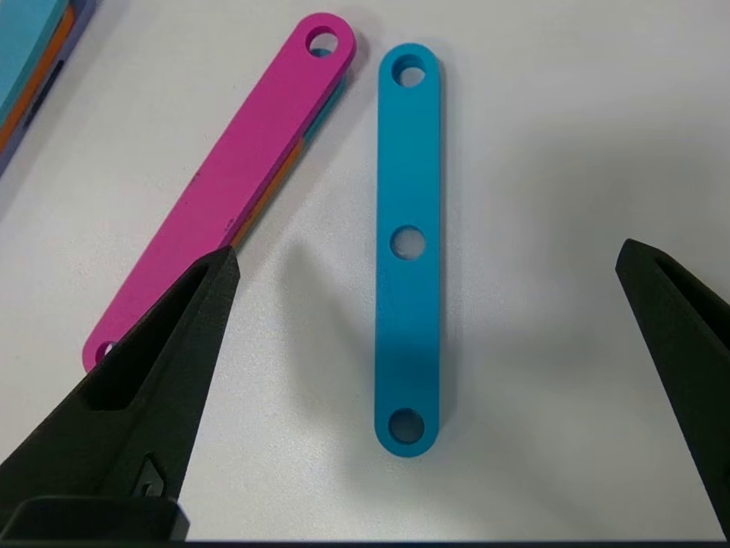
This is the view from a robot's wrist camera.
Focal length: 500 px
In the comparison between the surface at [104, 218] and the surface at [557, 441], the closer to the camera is the surface at [557, 441].
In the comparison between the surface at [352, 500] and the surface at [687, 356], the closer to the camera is the surface at [687, 356].
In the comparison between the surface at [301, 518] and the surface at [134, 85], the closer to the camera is the surface at [301, 518].
